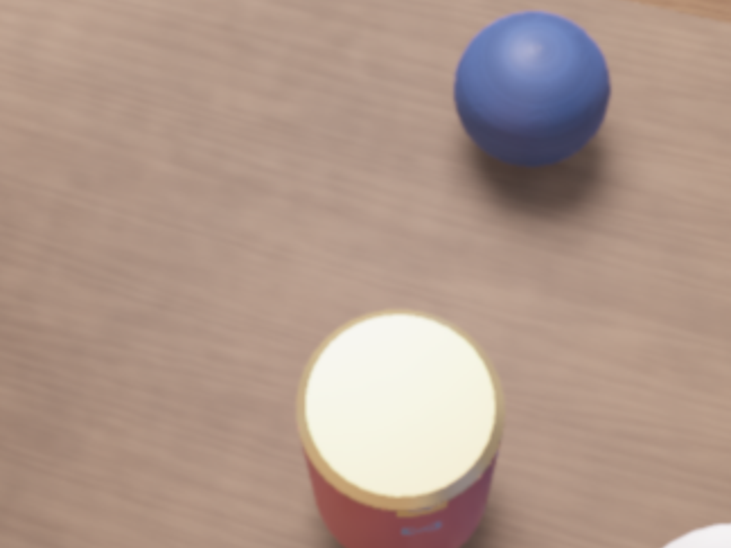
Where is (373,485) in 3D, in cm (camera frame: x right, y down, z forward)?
(0.2, 7.3, 48.1)

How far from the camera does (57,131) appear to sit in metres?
0.664

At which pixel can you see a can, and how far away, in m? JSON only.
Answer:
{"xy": [400, 436], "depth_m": 0.488}

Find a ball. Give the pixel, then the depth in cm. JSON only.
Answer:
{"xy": [531, 89], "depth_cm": 59.2}

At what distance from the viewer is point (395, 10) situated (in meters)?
0.686

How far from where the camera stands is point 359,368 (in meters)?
0.498

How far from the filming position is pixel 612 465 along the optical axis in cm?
59.5

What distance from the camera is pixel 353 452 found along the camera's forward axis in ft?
1.594

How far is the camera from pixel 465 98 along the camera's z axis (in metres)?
0.610

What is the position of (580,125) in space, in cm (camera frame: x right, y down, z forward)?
(9.3, -6.5, 60.3)

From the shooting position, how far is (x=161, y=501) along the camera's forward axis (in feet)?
1.944

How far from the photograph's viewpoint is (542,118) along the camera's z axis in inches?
23.44
